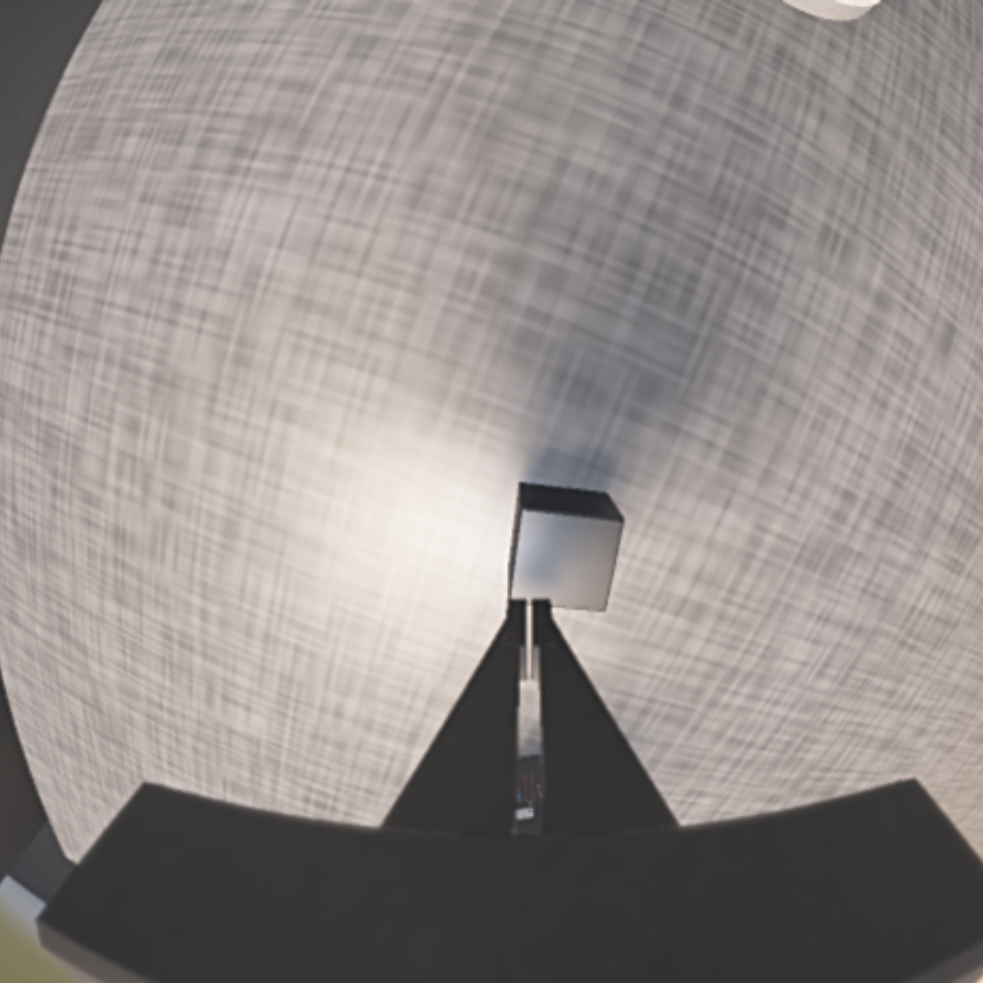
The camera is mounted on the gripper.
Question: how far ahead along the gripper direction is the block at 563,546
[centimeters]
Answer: 1.6 cm

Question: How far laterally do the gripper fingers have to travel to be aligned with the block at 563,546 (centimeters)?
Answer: right 1.2 cm

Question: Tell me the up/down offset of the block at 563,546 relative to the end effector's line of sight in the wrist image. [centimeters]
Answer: up 1.7 cm

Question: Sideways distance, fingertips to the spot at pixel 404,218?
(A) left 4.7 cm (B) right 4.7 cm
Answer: (A) left 4.7 cm

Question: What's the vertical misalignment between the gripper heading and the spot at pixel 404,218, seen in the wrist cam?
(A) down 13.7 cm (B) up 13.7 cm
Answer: (B) up 13.7 cm

